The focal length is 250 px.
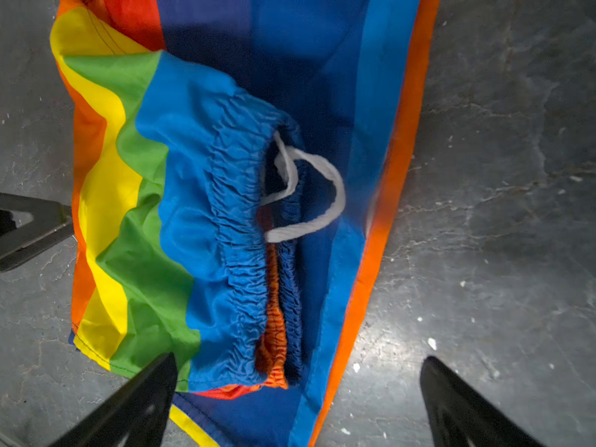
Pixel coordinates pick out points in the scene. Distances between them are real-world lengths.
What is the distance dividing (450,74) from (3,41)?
17.79 inches

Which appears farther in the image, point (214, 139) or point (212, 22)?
point (212, 22)

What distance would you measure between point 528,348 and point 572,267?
0.044 metres

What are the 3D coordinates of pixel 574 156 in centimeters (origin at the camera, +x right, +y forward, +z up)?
(12.8, 11.5, 2.9)

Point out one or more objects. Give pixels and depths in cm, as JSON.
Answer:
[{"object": "gathered blue waistband", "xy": [242, 232], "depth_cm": 12.6}]

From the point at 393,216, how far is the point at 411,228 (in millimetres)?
12

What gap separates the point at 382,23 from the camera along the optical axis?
0.128 m

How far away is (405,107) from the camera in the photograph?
135 millimetres

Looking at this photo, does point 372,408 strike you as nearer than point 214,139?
No

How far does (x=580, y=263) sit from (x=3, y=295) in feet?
1.983

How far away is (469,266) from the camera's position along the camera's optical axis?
136mm

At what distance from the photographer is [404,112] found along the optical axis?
135 mm

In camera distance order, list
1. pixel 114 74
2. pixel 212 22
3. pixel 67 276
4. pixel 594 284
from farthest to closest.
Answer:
1. pixel 67 276
2. pixel 212 22
3. pixel 114 74
4. pixel 594 284

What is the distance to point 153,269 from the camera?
172 mm

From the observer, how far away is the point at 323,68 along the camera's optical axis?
0.145 m

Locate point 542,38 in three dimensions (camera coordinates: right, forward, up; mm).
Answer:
(113, 115, 80)

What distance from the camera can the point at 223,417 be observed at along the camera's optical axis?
0.644 feet

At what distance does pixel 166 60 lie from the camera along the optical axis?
127 millimetres
